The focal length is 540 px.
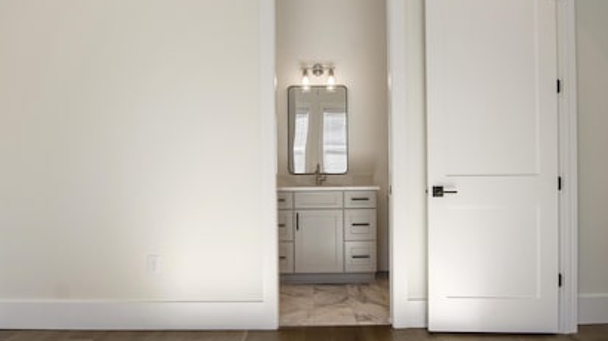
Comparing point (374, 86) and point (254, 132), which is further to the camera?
point (374, 86)

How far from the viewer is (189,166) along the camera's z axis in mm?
3474

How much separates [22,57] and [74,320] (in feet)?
5.70

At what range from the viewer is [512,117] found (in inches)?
126

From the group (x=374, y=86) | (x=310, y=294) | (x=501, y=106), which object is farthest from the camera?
(x=374, y=86)

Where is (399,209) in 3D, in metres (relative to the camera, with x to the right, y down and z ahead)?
(0.62, 0.25, 3.43)

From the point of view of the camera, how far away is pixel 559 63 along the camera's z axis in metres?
3.22

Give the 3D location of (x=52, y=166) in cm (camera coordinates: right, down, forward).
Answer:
(-162, -3, 351)

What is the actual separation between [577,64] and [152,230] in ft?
9.55

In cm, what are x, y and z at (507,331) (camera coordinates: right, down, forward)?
(124, 97, 324)

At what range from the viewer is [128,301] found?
348 centimetres

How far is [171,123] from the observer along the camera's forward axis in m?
3.47

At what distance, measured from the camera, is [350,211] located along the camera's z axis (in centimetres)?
496

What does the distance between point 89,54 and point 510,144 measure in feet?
8.93

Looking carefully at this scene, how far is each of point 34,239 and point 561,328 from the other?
11.0 feet

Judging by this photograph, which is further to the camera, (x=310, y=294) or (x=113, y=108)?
(x=310, y=294)

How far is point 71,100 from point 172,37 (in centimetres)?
77

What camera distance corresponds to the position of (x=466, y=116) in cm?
325

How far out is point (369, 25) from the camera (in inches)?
214

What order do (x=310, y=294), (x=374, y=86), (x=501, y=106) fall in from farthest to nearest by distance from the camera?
1. (x=374, y=86)
2. (x=310, y=294)
3. (x=501, y=106)

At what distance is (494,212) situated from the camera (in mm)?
3235

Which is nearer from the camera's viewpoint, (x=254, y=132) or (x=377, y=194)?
(x=254, y=132)

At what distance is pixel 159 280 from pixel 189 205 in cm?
52
